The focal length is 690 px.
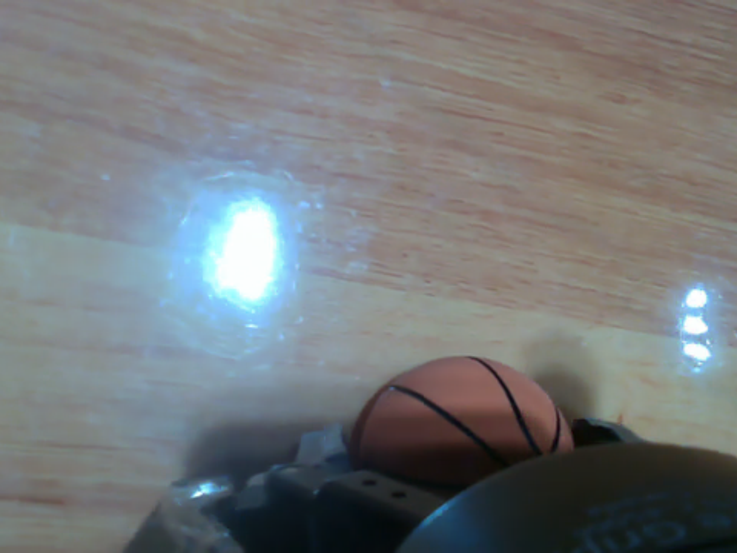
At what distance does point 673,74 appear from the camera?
0.264m

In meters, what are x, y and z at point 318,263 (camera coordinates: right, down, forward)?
(-0.017, -0.004, 0.231)

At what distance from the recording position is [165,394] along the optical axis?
0.218 metres

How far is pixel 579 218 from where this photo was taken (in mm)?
251

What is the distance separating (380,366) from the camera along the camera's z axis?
0.232 metres

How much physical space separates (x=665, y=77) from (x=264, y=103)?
0.148 meters

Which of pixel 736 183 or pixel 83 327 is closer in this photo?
pixel 83 327

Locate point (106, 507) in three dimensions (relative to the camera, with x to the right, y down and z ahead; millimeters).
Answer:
(-81, 71, 211)

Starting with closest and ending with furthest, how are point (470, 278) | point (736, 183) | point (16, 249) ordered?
point (16, 249) < point (470, 278) < point (736, 183)

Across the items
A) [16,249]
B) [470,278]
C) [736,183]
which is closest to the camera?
[16,249]

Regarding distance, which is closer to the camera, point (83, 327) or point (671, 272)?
point (83, 327)

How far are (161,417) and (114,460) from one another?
0.019 metres

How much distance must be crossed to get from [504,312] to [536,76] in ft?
0.282

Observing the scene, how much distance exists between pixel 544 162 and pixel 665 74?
0.059 m

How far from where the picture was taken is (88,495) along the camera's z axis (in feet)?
0.690

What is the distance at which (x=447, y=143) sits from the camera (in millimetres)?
244

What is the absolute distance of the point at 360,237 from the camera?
9.25 inches

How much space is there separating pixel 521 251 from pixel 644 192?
52mm

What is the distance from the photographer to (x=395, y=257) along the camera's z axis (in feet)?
0.776

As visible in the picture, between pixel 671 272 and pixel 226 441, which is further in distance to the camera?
pixel 671 272

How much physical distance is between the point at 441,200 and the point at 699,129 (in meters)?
0.102

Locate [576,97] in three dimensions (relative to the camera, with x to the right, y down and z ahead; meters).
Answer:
(0.075, -0.064, 0.255)

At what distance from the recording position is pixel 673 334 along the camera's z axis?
0.253m
